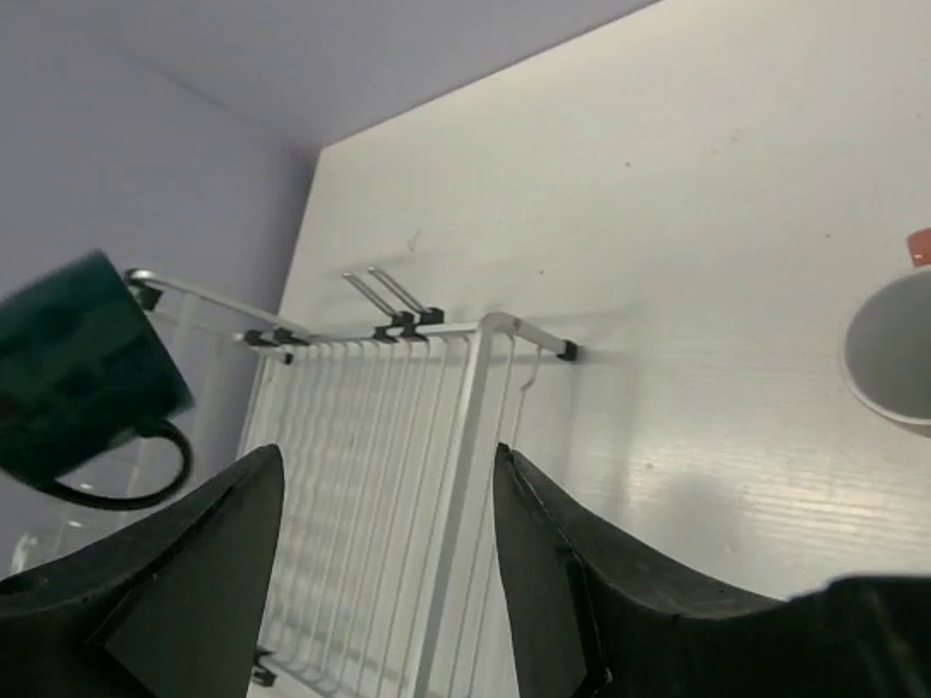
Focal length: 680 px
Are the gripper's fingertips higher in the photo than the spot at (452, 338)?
No
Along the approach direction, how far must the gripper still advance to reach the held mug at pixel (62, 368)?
10 centimetres
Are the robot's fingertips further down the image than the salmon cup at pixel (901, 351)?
Yes
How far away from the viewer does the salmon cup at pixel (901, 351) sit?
31 centimetres
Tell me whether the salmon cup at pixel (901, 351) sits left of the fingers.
No
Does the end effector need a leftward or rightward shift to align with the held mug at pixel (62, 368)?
Left
